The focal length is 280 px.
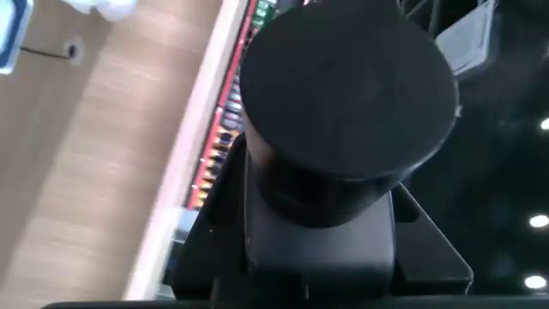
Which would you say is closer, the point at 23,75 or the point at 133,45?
the point at 23,75

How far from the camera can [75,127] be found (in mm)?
530

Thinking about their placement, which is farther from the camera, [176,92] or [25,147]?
[176,92]

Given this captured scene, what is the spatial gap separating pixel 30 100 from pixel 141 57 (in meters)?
0.214

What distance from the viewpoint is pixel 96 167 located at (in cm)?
52.6

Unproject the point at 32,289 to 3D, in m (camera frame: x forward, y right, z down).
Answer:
(0.483, -0.424, 0.242)

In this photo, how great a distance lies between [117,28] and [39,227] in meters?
0.408

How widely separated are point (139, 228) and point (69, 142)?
20.9 cm

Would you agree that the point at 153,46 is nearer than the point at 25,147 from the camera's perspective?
No

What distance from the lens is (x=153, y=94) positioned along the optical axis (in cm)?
56.2

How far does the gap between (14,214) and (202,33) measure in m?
0.472

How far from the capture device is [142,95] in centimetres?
55.9

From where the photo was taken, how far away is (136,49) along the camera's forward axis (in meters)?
0.570

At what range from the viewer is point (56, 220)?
19.81 inches

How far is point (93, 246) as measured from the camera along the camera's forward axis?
1.667ft

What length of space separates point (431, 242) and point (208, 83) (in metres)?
0.421

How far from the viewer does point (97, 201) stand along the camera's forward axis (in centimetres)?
51.9

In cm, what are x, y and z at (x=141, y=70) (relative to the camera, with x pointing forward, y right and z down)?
(56.6, -26.9, -16.4)

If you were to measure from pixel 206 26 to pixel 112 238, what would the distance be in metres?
0.467

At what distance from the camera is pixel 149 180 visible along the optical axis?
0.538 m

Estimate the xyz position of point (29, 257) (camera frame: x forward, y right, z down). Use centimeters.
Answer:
(48.9, -43.4, 18.9)
